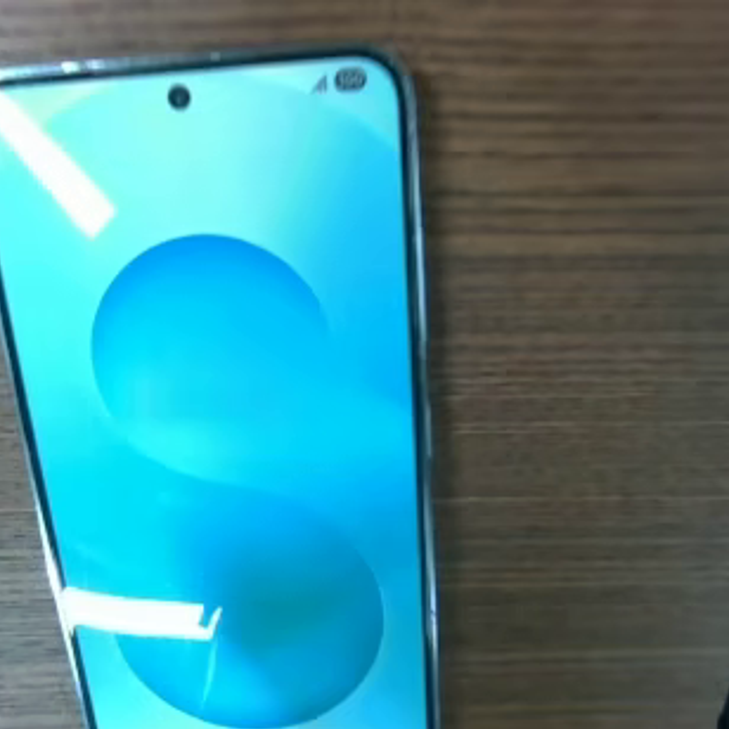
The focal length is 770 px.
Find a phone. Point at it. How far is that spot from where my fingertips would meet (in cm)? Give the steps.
Where the fingertips would meet: pixel (349, 699), depth ≈ 9.5 cm
Phone: pixel (195, 181), depth ≈ 12.1 cm
Ahead = object depth − fingertip depth = 12.1 − 9.5 = 2.6 cm
Right of the fingertips ≈ -2.5 cm
Down from the fingertips ≈ -7.3 cm
Total distance = √(ahead² + right² + down²) = √(2.6² + (-2.5)² + (-7.3)²) = 8.1 cm
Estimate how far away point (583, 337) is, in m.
0.137
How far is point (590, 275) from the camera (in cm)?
13.3
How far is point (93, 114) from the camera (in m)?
0.119
